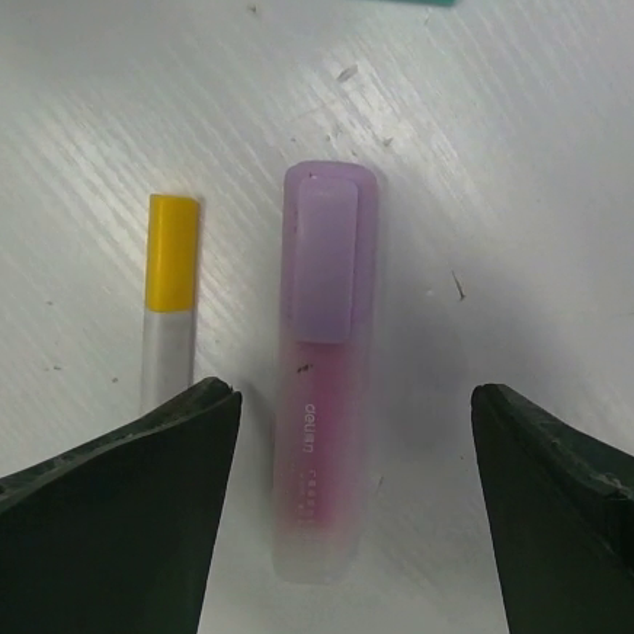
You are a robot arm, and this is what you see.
* **the yellow cap camera distance:** 15.0 centimeters
* **point-to-point distance the lilac-pink highlighter located at x=323, y=413–the yellow cap located at x=170, y=253:** 5.8 centimeters
* **the lilac-pink highlighter measured width:** 2.6 centimeters
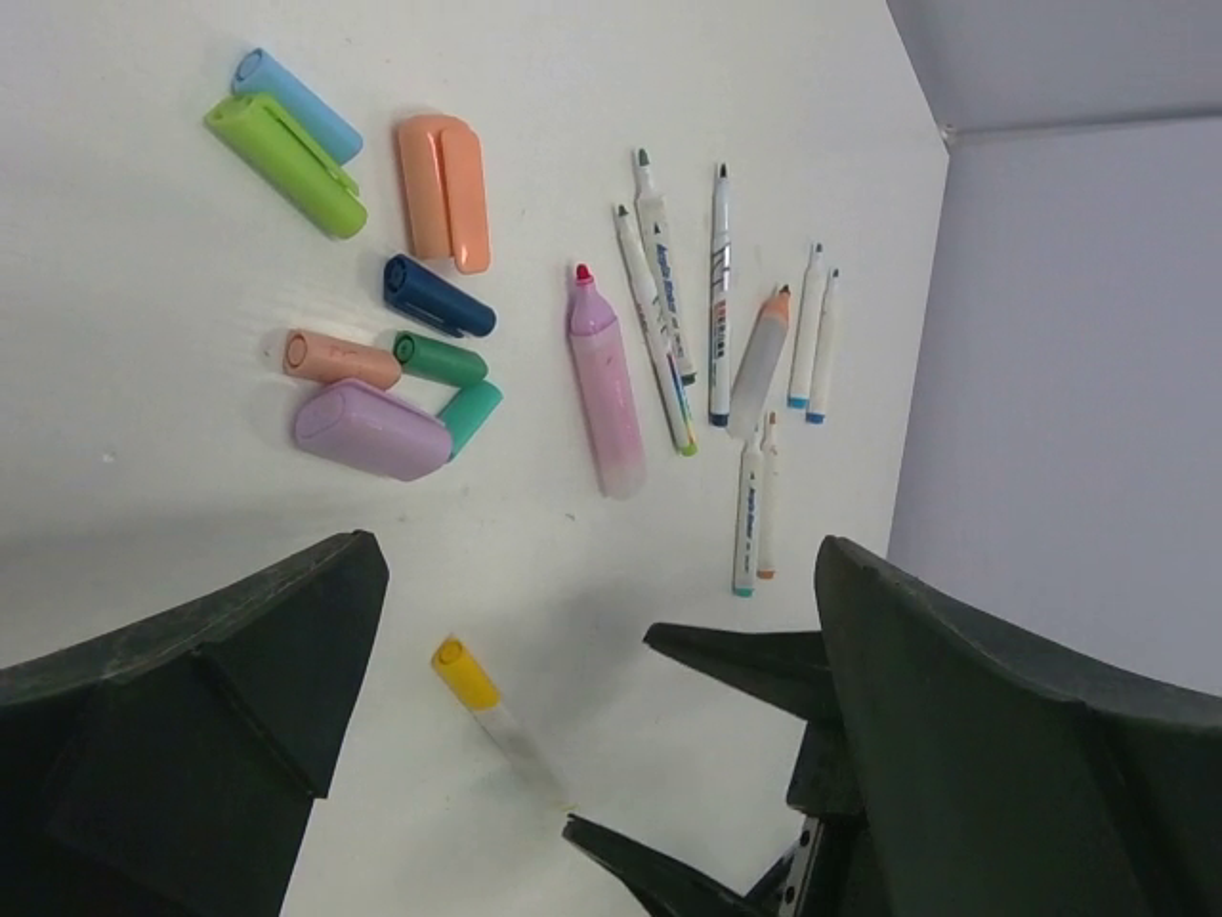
* **the loose caps camera distance:** 22.4 centimeters
* **one of the loose caps measured width:** 1.5 centimeters
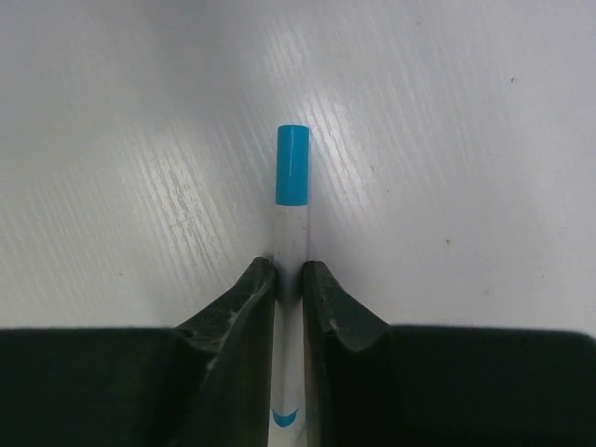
* **the thin white pen camera distance:** 13.6 centimeters
* **the light blue pen cap measured width:** 1.2 centimeters
